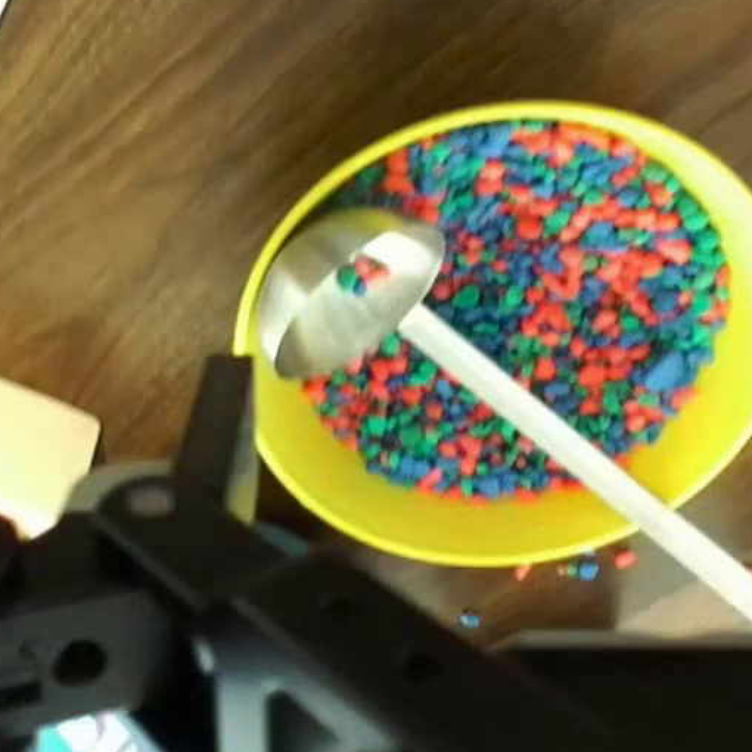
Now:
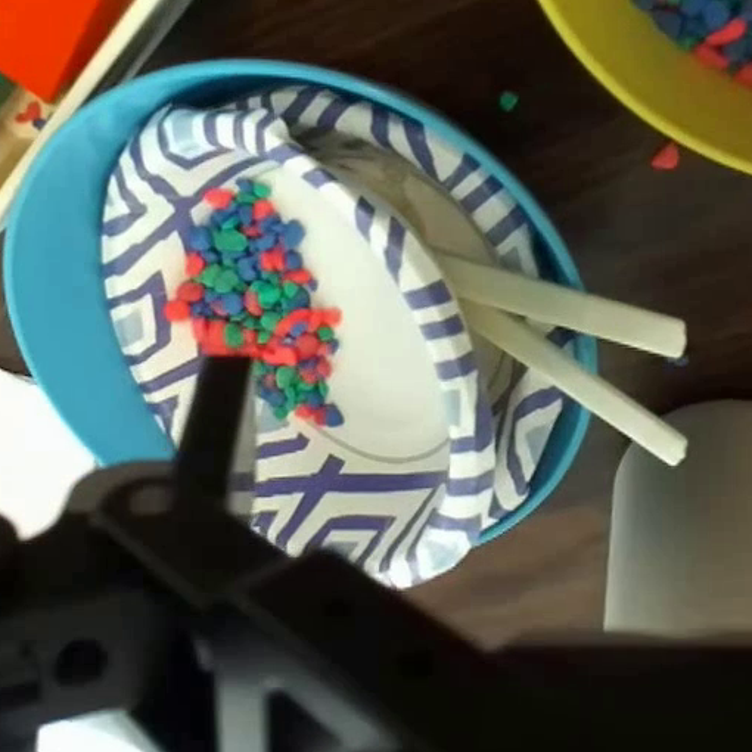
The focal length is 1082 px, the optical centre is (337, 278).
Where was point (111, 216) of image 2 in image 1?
hidden
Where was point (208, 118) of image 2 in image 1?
hidden
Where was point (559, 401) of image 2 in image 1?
hidden
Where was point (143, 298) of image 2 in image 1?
hidden
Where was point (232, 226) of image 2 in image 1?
hidden
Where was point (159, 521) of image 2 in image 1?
on the gripper
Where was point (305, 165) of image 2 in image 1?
hidden
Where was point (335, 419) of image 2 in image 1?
hidden
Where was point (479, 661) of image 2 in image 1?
on the gripper
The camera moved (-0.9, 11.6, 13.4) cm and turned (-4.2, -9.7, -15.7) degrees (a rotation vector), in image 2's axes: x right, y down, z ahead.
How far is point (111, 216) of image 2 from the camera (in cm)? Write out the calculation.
In image 1: hidden, so can't triangulate
Depth ≈ 33.3 cm
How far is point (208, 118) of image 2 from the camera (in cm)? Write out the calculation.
In image 1: hidden, so can't triangulate
Depth ≈ 28.5 cm
